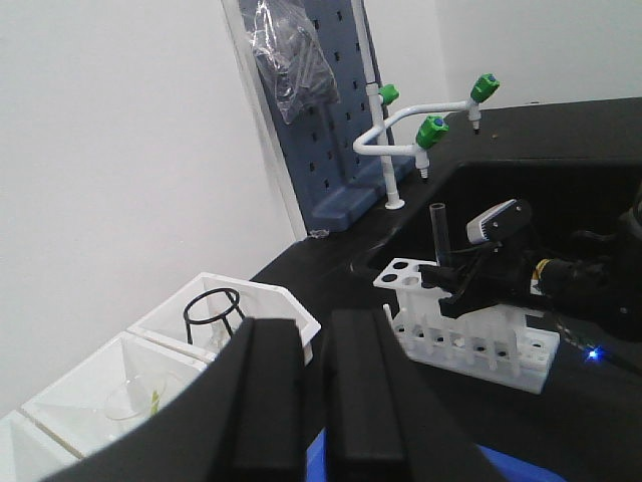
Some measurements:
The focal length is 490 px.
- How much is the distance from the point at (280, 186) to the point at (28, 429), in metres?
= 0.630
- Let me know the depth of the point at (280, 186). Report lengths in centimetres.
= 105.4
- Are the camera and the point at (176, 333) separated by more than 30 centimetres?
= Yes.
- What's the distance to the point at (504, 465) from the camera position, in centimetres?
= 47.9
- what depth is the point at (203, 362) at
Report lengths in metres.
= 0.620
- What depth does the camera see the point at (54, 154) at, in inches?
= 27.7
